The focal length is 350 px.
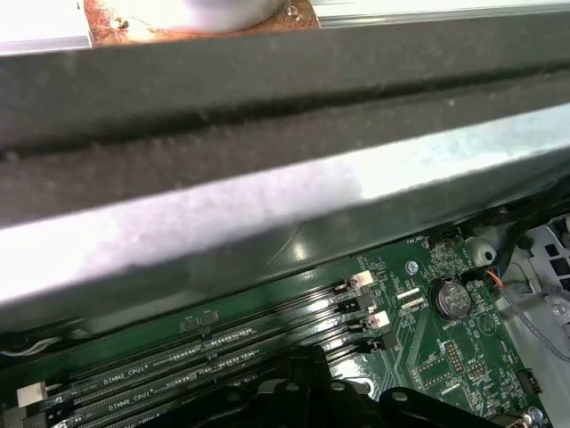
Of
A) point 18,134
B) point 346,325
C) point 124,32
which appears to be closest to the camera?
point 18,134

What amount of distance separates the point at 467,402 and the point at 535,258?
4.69 inches

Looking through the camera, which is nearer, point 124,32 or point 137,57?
point 137,57

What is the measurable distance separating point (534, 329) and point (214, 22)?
0.28 meters

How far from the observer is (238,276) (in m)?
0.15

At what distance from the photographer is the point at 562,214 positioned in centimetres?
22.0

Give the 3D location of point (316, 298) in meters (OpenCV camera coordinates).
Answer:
(0.016, 0.041, 0.180)

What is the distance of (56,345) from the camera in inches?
5.62

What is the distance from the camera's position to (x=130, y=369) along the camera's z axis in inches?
5.93

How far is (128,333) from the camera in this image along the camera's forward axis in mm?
155

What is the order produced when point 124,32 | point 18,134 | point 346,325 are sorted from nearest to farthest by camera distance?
point 18,134, point 346,325, point 124,32

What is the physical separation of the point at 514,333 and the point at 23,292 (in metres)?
0.26

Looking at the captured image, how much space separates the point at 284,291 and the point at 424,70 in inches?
5.94

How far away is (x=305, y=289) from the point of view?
0.18m

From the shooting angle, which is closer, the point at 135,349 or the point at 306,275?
the point at 135,349

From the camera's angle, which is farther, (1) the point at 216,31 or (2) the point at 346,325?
(1) the point at 216,31

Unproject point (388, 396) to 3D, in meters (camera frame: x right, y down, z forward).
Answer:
(0.030, 0.052, 0.101)

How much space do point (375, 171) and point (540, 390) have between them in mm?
227

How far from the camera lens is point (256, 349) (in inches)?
6.51

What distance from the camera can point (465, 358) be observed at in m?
0.19

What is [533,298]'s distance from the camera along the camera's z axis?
0.758 ft

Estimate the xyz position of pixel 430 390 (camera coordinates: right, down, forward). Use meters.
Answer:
(0.075, 0.089, 0.179)

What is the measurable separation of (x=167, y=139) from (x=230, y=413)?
0.08 m
